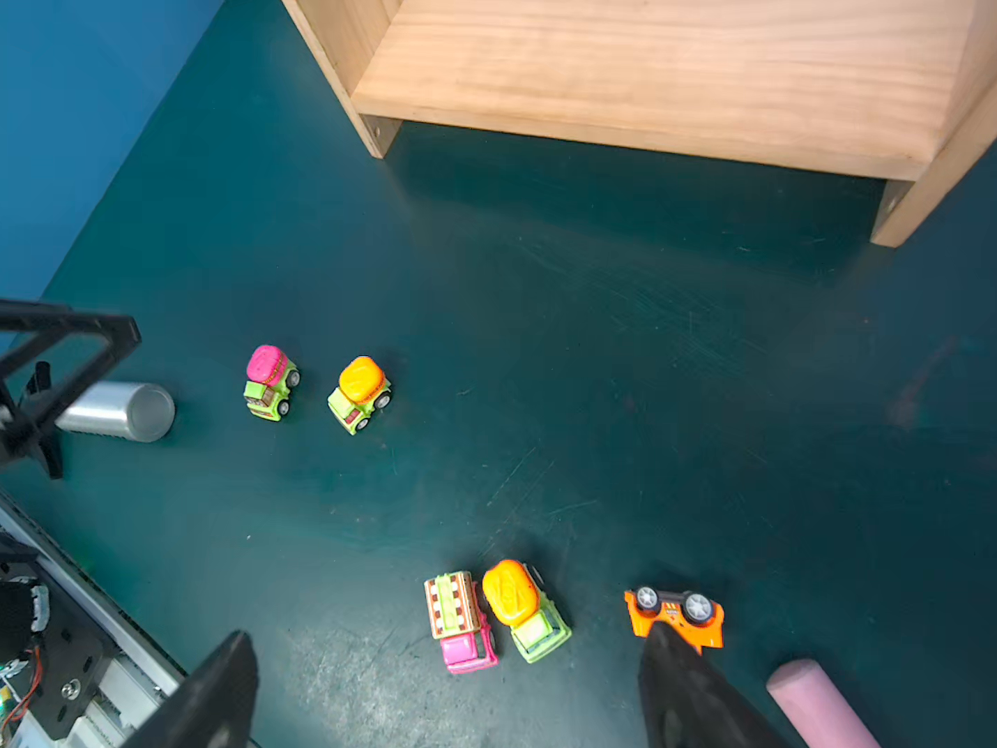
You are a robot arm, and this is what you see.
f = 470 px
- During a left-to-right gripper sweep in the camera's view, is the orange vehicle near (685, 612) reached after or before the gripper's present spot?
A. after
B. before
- A
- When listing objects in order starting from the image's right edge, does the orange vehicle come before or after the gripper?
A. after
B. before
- B
